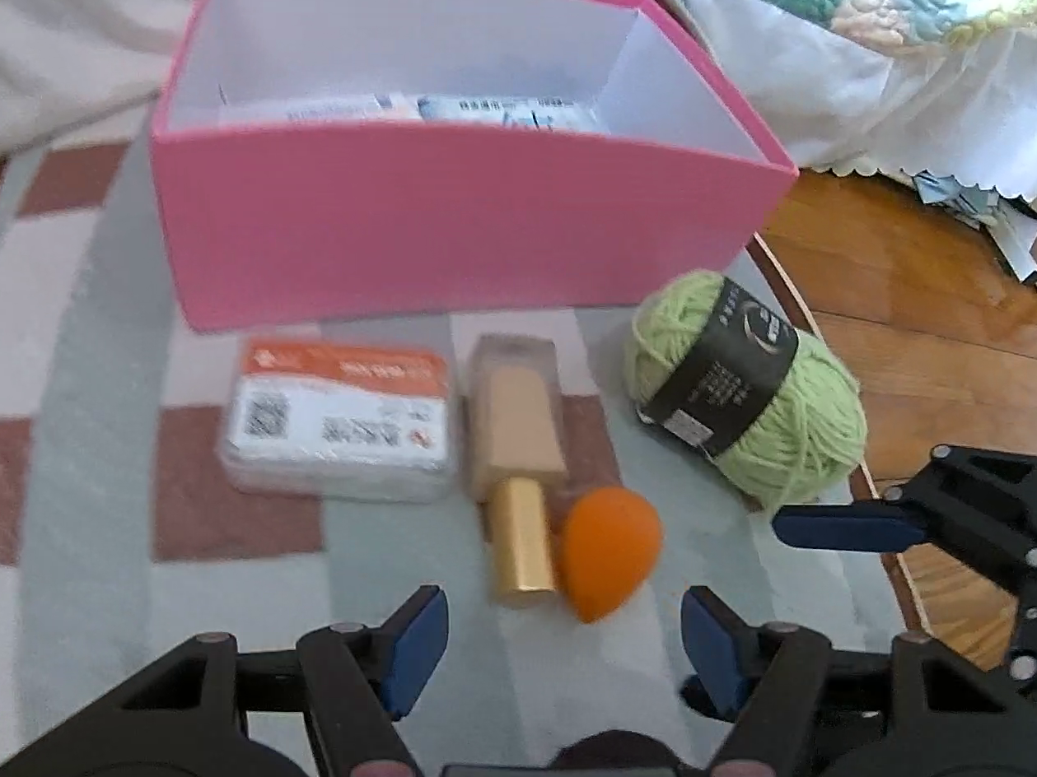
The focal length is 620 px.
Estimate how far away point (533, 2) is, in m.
0.309
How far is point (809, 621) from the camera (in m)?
0.268
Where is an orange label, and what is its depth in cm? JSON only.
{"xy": [413, 372], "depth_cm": 22.4}
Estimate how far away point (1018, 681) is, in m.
0.111
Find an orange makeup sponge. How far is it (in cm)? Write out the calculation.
Pixel: (609, 528)
Opposite edges: (563, 592), (647, 501)
Size in the image = sqrt((647 - 563)^2 + (592 - 501)^2) = 124 px
Physical size: about 4.6 cm
Distance from the camera = focal length * physical size / size in the image = 620 * 4.6 / 124 = 23.0 cm
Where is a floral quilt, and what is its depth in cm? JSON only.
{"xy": [898, 1], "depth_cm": 29.6}
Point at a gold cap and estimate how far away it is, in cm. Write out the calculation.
Pixel: (518, 509)
Opposite edges: (513, 477), (527, 605)
Size in the image = sqrt((527 - 513)^2 + (605 - 477)^2) = 129 px
Physical size: about 4.7 cm
Distance from the camera = focal length * physical size / size in the image = 620 * 4.7 / 129 = 22.6 cm
